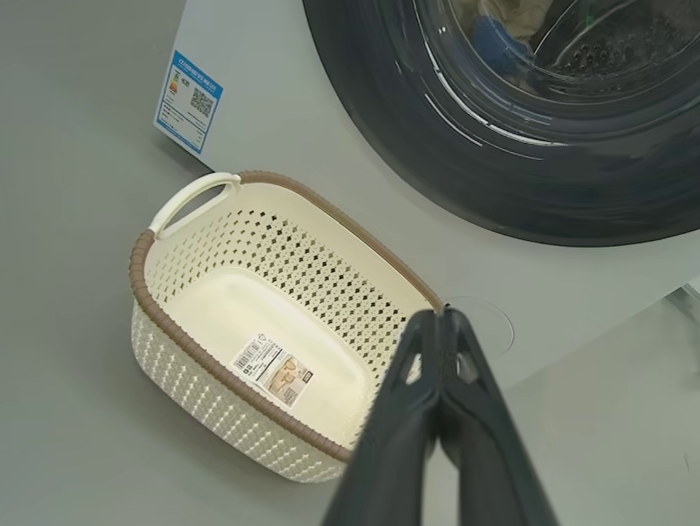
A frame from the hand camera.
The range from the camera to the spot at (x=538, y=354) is 58.8 cm.
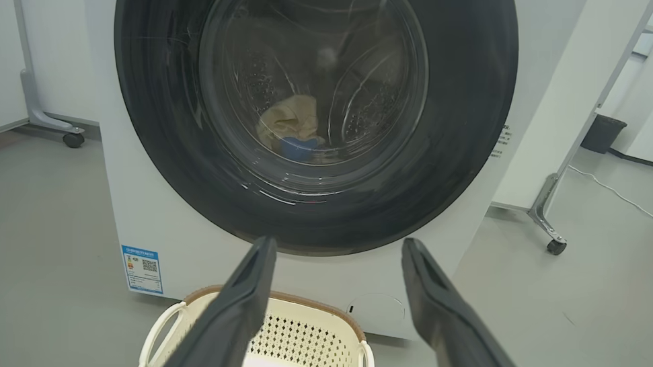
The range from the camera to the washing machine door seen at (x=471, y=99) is 38.7 cm.
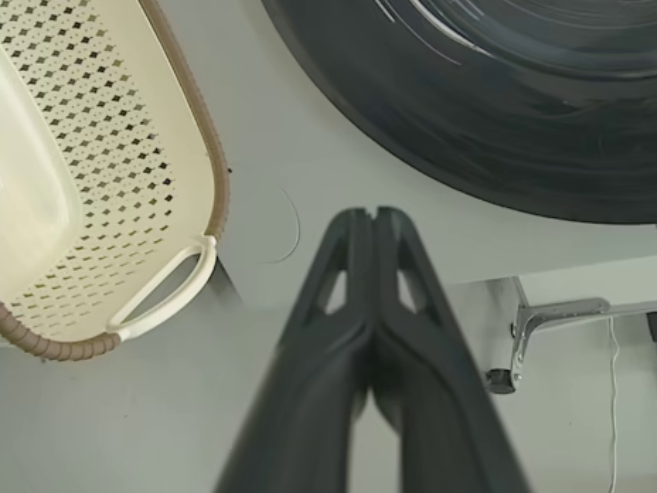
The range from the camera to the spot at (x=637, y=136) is 43.0 cm.
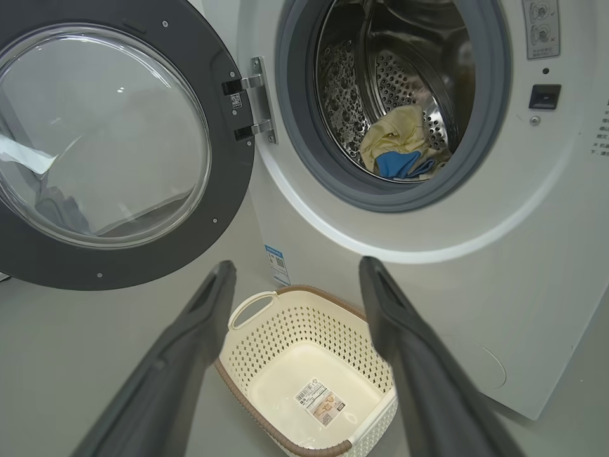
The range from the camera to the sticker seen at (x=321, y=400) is 53.1 cm.
